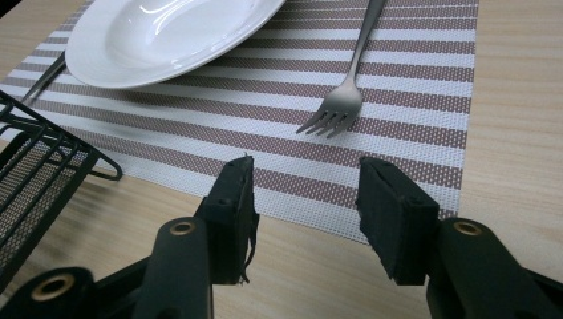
<question>How far does the fork at pixel x=345, y=85 lie from the point of view of this shot?</question>
<answer>approximately 18.0 centimetres</answer>
<question>Need depth of the point at x=336, y=91 from the camera.</question>
<answer>approximately 18.0 centimetres</answer>
<question>Which lies at the greater depth: the point at x=499, y=97 or the white plate at pixel x=160, y=33?</question>
<answer>the white plate at pixel x=160, y=33</answer>
<question>How far from the camera would you say the point at x=57, y=184 is?</question>
<answer>approximately 20.4 centimetres</answer>
